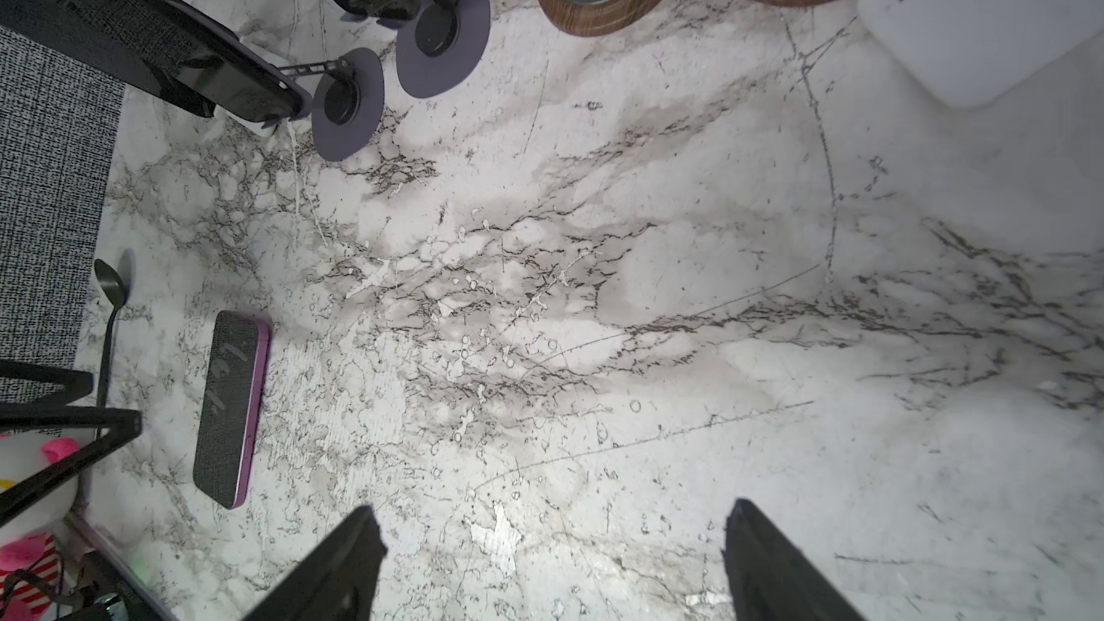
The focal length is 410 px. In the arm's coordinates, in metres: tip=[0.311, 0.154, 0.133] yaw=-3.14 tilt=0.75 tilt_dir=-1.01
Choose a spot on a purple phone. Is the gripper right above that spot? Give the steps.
Purple phone: at (235, 373)
Going straight down, the gripper lands at: (648, 441)
Error right in the image ~ -0.335 m
Error up in the image ~ 0.030 m
Image right, in the arm's axes = (cos(yaw), sin(yaw)) = (cos(-3.14), sin(-3.14)) = (-1.000, -0.002)
Image up, in the arm's axes = (-sin(yaw), cos(yaw)) = (0.002, -1.000)
Move = error right * image right + error up * image up = -0.335 * (-1.000, -0.002) + 0.030 * (0.002, -1.000) = (0.335, -0.029) m
Target = tip + move = (0.311, 0.154) + (0.335, -0.029) = (0.646, 0.125) m
Distance to move = sqrt(0.335**2 + (-0.029)**2) = 0.336 m
Lined up (within 0.02 m)? 0.336 >= 0.02, so no
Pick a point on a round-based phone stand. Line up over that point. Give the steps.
Round-based phone stand: at (445, 37)
Going straight down, the gripper lands at: (648, 441)
Error right in the image ~ -0.123 m
Error up in the image ~ 0.239 m
Image right, in the arm's axes = (cos(yaw), sin(yaw)) = (cos(-3.14), sin(-3.14)) = (-1.000, -0.002)
Image up, in the arm's axes = (-sin(yaw), cos(yaw)) = (0.002, -1.000)
Move = error right * image right + error up * image up = -0.123 * (-1.000, -0.002) + 0.239 * (0.002, -1.000) = (0.123, -0.239) m
Target = tip + move = (0.311, 0.154) + (0.123, -0.239) = (0.434, -0.085) m
Distance to move = sqrt(0.123**2 + (-0.239)**2) = 0.269 m
Lined up to begin with (within 0.02 m)? 0.269 >= 0.02, so no
